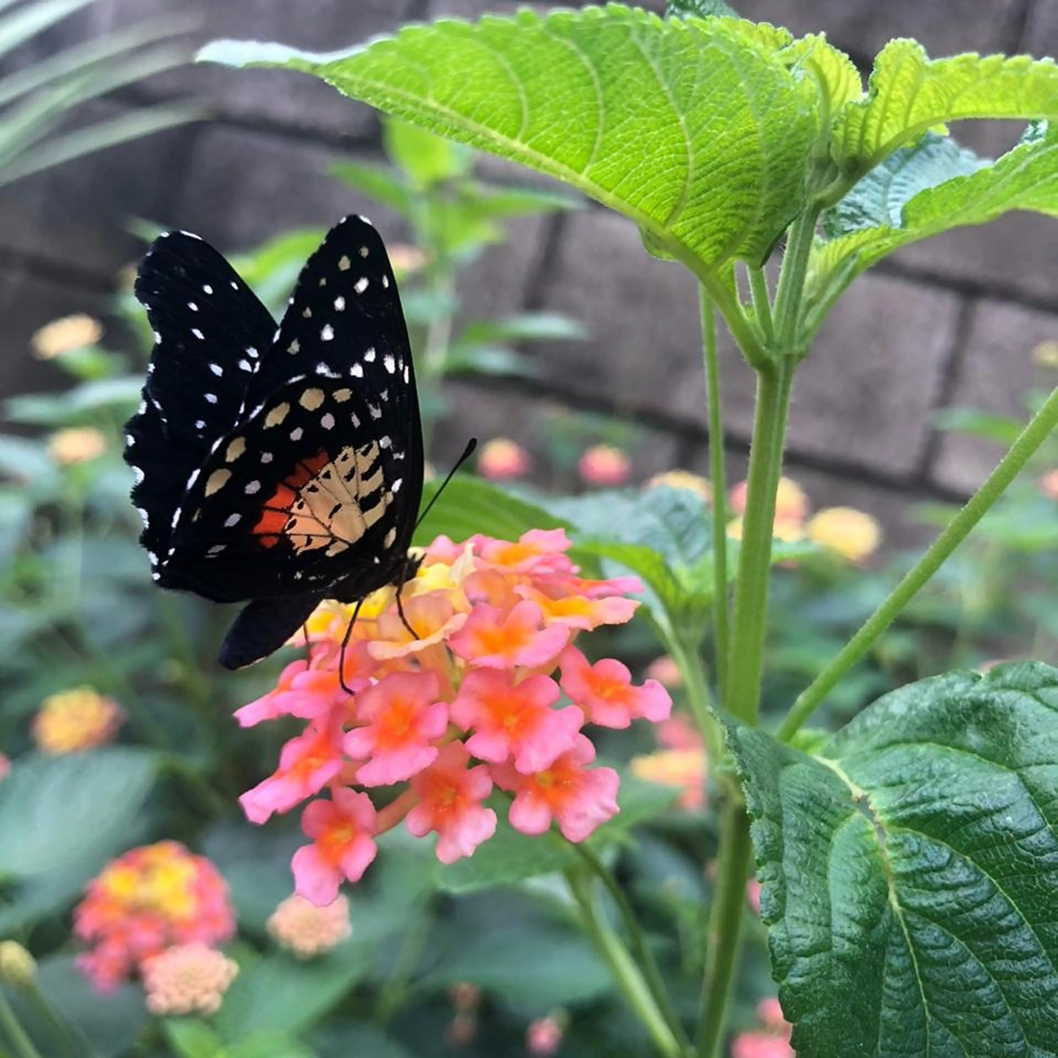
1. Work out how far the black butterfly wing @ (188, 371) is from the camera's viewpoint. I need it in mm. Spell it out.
one hundred fifty millimetres
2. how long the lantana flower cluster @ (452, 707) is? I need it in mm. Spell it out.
thirty-eight millimetres
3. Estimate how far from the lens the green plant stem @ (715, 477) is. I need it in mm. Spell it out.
one hundred forty-seven millimetres
